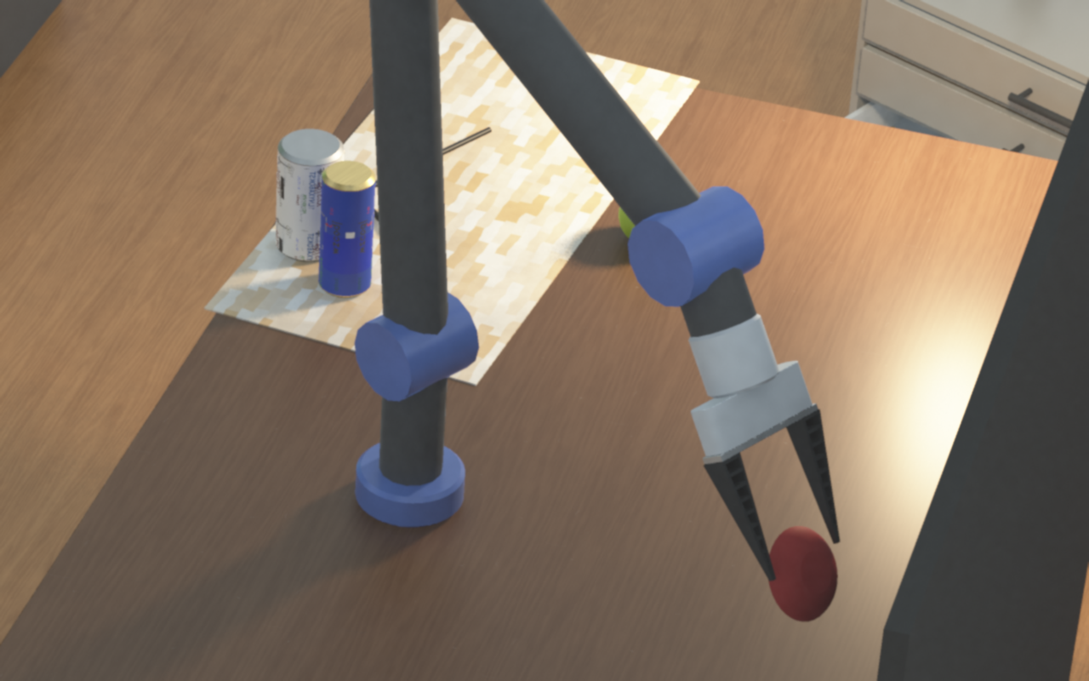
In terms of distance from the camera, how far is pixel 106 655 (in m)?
3.764

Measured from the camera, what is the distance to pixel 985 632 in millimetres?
3733

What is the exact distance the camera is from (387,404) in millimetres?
3900

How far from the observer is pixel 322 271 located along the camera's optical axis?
4.233 metres

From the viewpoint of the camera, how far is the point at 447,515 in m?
3.948

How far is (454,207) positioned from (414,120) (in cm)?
65.9

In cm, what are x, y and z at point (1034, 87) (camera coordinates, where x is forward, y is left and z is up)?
(540.1, -62.3, 32.2)

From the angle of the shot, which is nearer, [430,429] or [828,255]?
[430,429]

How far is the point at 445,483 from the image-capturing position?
3.943 metres

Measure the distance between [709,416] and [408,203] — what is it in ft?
1.348

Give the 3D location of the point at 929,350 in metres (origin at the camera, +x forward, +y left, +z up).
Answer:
(4.229, -0.383, -0.010)

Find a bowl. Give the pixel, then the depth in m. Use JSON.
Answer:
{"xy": [803, 574], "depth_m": 3.565}

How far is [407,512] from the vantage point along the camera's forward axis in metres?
3.928

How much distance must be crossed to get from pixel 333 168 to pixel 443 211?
40.4cm

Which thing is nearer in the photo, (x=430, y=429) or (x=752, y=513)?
(x=752, y=513)

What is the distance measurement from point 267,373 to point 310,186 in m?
0.215

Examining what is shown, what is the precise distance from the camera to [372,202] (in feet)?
13.751

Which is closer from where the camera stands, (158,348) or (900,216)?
(900,216)
